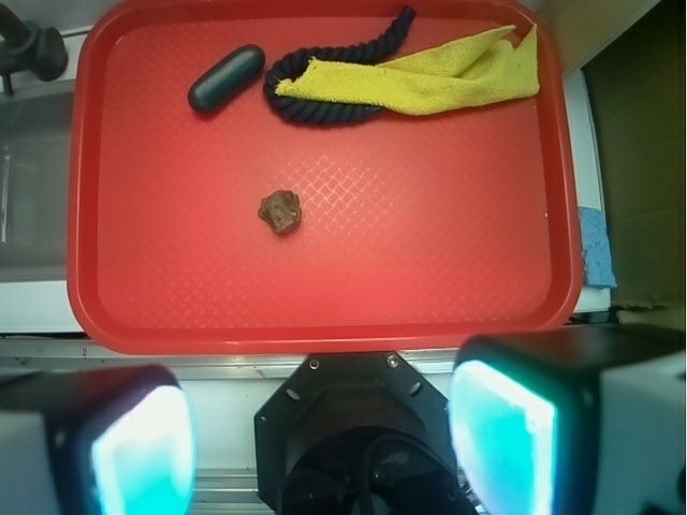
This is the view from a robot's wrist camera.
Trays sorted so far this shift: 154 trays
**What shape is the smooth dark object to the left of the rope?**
A long capsule with rounded ends

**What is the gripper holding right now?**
Nothing

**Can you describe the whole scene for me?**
A red tray seen from above holds a yellow cloth lying over a dark rope, a smooth dark object and a small brown lump. Part of a grey sink and a tap show at the left, and something blue lies beside the tray at the right. Two brightly glowing gripper fingers are at the bottom of the view.

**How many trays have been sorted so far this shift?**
154 trays

**Guess how far the yellow cloth at x=429, y=83 is from the lens. (Unit: millimeters)**
About 276mm.

